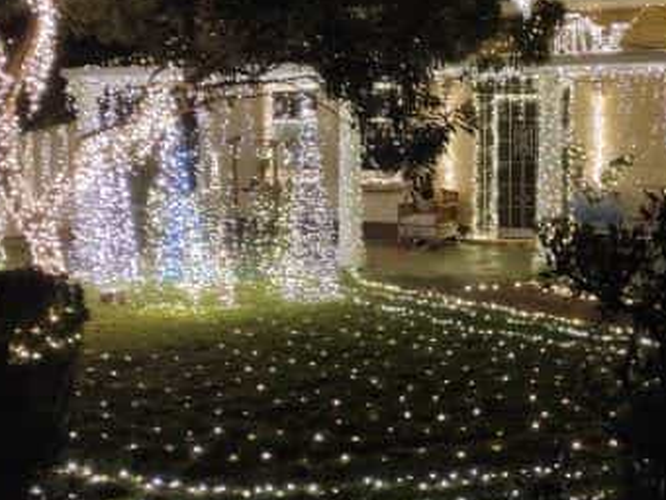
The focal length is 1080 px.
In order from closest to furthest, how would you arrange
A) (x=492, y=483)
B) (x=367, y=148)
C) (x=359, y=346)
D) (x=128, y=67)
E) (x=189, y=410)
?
(x=492, y=483)
(x=189, y=410)
(x=359, y=346)
(x=367, y=148)
(x=128, y=67)

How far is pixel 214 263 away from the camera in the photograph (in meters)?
11.1

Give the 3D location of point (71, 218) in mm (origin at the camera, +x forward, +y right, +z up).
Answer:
(14680, -3392, 415)

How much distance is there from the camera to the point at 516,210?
15014mm

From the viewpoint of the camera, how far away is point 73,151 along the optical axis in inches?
451

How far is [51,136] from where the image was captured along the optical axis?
17.4 meters

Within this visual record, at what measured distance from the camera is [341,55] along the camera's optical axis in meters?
9.41

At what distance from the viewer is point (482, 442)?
252 inches

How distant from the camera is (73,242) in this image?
557 inches

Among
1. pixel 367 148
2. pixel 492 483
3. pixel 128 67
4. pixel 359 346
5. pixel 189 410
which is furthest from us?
pixel 128 67

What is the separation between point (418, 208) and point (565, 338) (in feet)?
19.3

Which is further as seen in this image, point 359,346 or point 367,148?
point 367,148

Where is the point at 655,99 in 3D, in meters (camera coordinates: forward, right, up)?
(14.18, 4.33, 2.03)

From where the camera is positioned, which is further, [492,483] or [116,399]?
[116,399]

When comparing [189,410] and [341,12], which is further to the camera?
[341,12]

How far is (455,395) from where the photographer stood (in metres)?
7.45

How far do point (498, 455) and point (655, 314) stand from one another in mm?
3141

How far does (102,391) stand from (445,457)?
281 centimetres

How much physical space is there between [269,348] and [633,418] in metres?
6.05

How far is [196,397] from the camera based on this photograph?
7626mm

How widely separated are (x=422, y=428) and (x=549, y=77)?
690 cm

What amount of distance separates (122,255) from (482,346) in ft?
14.1

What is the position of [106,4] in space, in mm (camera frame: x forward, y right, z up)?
(10633, -2145, 2344)
